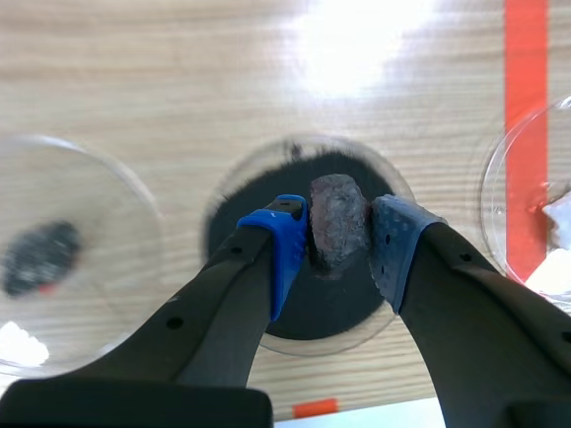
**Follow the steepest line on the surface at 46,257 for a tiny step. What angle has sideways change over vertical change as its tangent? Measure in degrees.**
90

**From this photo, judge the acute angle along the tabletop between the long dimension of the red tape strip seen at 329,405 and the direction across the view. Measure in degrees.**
5

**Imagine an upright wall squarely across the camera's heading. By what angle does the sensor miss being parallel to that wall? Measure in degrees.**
84

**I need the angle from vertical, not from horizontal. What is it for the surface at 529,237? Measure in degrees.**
89

